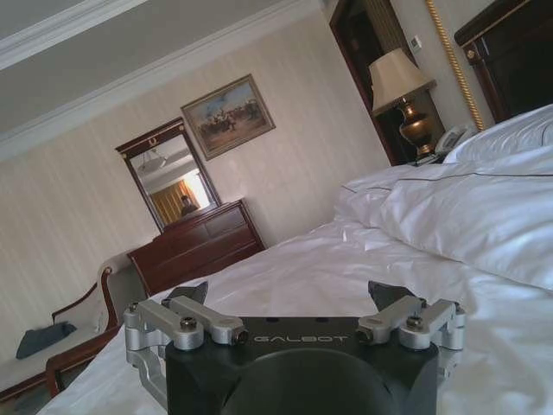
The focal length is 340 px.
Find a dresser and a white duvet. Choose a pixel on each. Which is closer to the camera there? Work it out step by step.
Dresser: at (194, 248), depth ≈ 310.8 cm
White duvet: at (471, 222), depth ≈ 56.1 cm
Compare the depths: 56.1 < 310.8
Closer: white duvet
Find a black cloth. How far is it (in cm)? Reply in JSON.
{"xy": [35, 341], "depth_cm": 319.8}
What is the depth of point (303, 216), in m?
3.574
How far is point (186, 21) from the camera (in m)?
2.946
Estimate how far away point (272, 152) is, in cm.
352.3
